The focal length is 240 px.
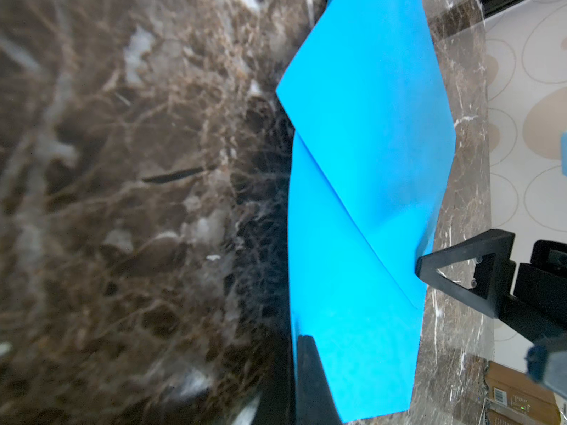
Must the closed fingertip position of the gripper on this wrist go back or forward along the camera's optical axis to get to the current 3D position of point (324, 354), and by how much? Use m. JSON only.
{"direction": "forward", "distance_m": 0.018}

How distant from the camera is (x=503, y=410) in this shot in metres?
0.35

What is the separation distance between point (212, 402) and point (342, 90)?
136 mm

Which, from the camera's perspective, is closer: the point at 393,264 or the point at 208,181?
the point at 208,181

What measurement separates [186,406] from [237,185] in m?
0.07

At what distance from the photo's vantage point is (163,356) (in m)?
0.07

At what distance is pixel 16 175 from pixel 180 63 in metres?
0.05

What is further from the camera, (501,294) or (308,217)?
(501,294)

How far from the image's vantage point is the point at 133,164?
0.07 metres

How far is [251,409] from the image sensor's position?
8.9cm

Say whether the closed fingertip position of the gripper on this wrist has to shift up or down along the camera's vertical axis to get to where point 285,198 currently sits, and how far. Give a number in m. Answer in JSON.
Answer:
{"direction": "up", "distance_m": 0.056}

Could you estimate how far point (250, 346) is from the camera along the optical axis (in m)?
0.09

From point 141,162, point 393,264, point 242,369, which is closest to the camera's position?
point 141,162

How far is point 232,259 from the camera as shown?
0.277 ft

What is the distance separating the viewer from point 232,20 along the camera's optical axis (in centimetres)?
8.4

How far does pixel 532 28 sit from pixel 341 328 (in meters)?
0.56

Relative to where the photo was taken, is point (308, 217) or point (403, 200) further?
point (403, 200)

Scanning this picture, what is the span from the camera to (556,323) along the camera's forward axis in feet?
0.48

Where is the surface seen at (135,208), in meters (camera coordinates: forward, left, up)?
(0.066, 0.040, 0.001)

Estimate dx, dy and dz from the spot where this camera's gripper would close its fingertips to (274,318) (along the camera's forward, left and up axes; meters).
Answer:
(0.001, 0.008, 0.010)

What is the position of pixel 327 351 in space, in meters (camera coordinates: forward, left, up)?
(0.115, -0.022, -0.064)

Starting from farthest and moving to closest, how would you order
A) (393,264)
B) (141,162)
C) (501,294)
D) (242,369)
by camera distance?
1. (501,294)
2. (393,264)
3. (242,369)
4. (141,162)

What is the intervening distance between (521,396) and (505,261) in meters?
0.31

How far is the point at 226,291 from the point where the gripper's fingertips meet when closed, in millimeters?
37

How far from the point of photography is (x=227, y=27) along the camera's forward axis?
0.273 feet

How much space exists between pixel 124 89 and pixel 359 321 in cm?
14.0

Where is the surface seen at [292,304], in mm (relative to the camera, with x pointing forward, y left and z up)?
(101, -4, -37)
